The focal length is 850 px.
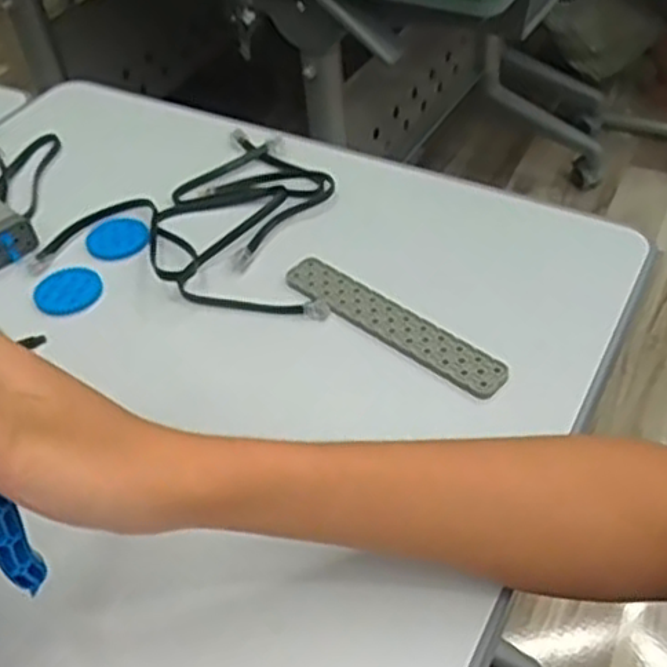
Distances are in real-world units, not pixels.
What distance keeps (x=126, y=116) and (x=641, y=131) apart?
126.5 cm

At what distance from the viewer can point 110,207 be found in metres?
0.572

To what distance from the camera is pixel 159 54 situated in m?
1.486

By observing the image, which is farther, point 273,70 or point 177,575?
point 273,70

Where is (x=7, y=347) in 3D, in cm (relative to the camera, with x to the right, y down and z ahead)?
(-11.3, 0.5, 30.3)

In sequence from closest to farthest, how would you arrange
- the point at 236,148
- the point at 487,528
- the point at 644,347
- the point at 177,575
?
the point at 487,528
the point at 177,575
the point at 236,148
the point at 644,347

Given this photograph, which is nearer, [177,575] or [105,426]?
[105,426]

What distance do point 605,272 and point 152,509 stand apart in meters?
0.374

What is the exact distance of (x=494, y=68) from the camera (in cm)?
152.9

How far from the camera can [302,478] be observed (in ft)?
1.056

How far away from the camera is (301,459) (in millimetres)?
324

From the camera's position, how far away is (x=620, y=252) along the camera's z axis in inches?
21.53

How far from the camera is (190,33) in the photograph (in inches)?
56.67

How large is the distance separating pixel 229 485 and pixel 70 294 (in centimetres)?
25.1

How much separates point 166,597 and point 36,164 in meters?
0.365

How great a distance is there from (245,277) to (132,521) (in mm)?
243

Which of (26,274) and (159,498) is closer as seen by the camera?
(159,498)

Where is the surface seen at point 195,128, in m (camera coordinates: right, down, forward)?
(-0.103, -0.153, 0.642)

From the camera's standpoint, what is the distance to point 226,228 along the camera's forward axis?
549 mm

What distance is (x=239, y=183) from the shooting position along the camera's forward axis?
0.585 meters

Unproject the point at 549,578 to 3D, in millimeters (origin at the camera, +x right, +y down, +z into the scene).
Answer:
(90, 102, 348)

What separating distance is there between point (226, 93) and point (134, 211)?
0.975 metres

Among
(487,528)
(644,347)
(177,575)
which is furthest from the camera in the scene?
(644,347)
